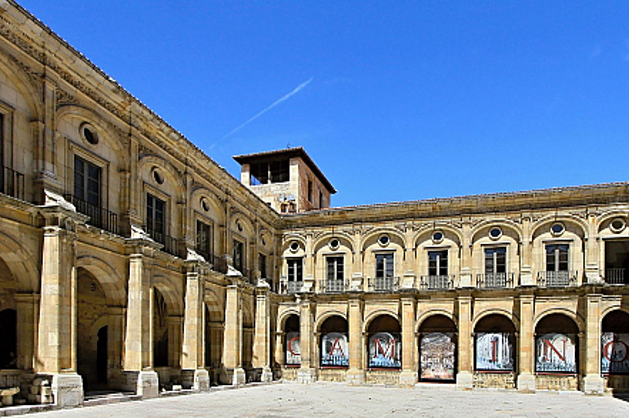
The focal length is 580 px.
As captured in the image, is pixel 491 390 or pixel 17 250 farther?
pixel 491 390

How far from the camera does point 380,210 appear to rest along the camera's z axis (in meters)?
31.0

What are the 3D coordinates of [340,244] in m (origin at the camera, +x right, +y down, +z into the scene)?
(1.42, 1.96, 31.99)

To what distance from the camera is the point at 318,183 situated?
41254 millimetres

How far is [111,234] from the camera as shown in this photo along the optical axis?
18619mm

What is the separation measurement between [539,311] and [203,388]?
51.9ft

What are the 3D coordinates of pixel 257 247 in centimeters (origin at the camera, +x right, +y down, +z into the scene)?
(-292, 199, 3019)

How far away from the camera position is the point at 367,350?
1207 inches

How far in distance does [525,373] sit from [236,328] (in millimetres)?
13615

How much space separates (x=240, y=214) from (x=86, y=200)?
1096cm

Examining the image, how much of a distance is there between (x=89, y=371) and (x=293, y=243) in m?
13.4

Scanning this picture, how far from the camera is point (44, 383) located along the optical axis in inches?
603

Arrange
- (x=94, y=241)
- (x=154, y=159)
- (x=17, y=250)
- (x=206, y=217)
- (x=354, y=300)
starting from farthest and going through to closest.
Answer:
(x=354, y=300)
(x=206, y=217)
(x=154, y=159)
(x=94, y=241)
(x=17, y=250)

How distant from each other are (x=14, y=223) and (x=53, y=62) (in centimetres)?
496

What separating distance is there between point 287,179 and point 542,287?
17090 mm

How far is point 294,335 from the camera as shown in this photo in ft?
105

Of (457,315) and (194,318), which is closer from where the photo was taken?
(194,318)

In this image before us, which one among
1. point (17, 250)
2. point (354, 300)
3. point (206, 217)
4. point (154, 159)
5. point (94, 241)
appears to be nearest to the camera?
point (17, 250)

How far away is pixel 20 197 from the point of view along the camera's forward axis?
51.3 ft

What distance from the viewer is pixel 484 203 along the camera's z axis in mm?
29155

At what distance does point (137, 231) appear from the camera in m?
20.1

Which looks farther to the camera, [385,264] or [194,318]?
[385,264]

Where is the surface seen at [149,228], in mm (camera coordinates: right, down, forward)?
(-5988, 729, 21465)
